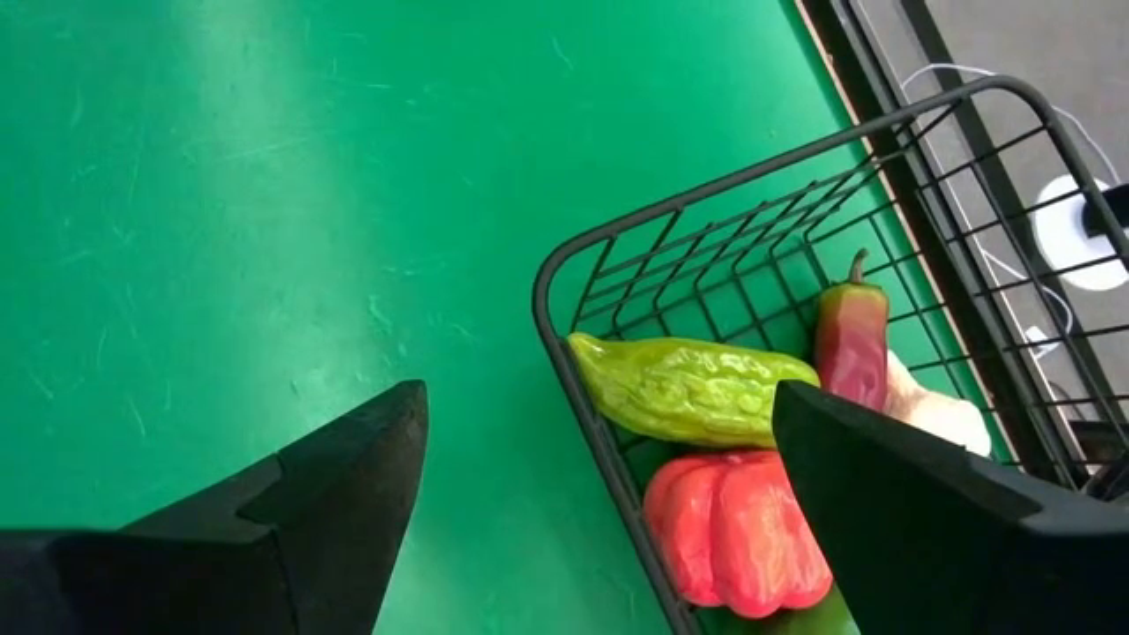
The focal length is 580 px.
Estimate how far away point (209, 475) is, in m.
0.26
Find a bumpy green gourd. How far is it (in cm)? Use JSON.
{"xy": [687, 388], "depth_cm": 25.2}
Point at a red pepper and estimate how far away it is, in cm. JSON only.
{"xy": [732, 528], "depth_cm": 22.6}
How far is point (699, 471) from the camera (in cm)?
24.3
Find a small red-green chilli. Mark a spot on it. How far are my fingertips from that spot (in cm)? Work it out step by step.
Where the fingertips would meet: at (617, 413), depth ≈ 10.9 cm
Small red-green chilli: at (852, 344), depth ≈ 28.2 cm
Forward = object depth - fingertip depth = 28.2 - 10.9 = 17.3 cm
Right of the fingertips ≈ 13.3 cm
Down from the fingertips ≈ -0.4 cm
Straight-line distance = √(forward² + right² + down²) = √(17.3² + 13.3² + (-0.4)²) = 21.8 cm
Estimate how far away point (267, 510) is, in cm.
6.1
